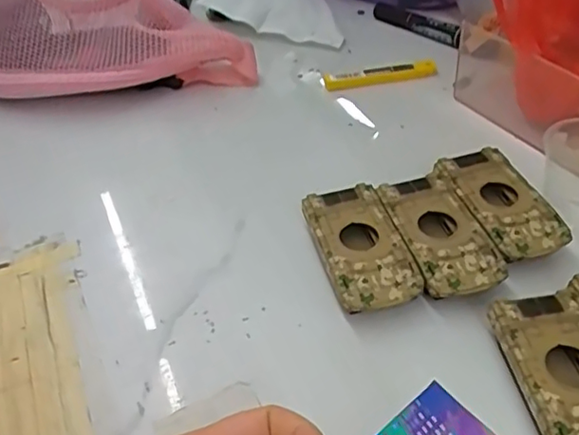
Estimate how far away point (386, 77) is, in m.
0.532
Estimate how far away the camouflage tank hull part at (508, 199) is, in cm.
39.4
